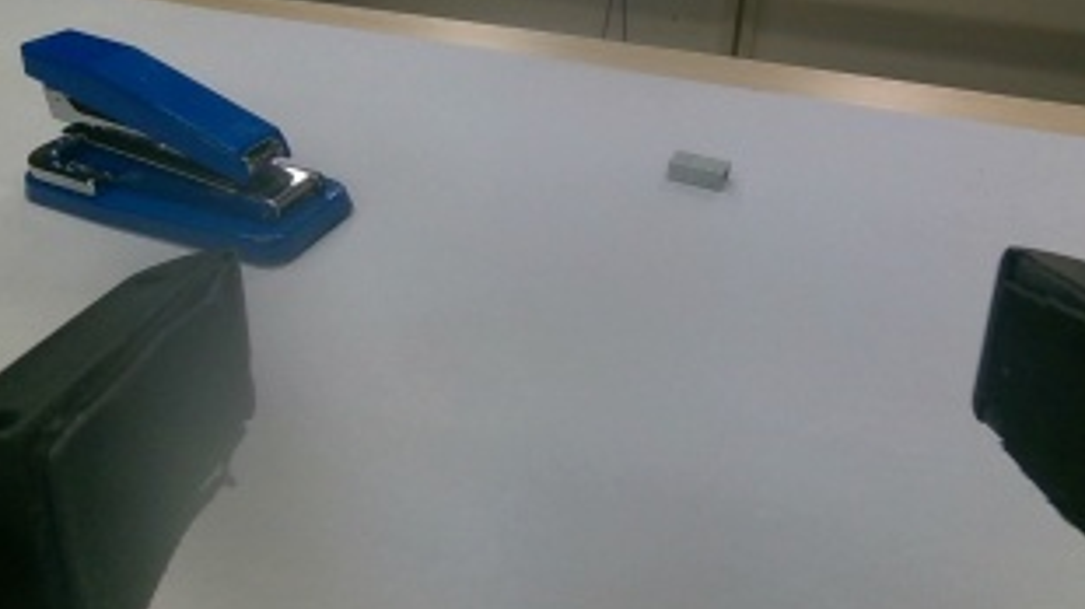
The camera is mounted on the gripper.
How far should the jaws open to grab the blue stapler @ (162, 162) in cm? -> 5.8
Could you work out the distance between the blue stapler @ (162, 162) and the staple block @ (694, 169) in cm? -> 20.8
